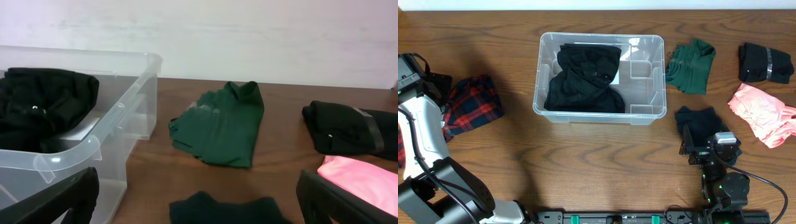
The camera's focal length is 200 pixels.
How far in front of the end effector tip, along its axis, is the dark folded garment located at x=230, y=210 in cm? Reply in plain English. For the fingertips to be even with the dark folded garment located at x=230, y=210, the arm must advance 10.6 cm.
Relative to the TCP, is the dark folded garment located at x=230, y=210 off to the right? yes
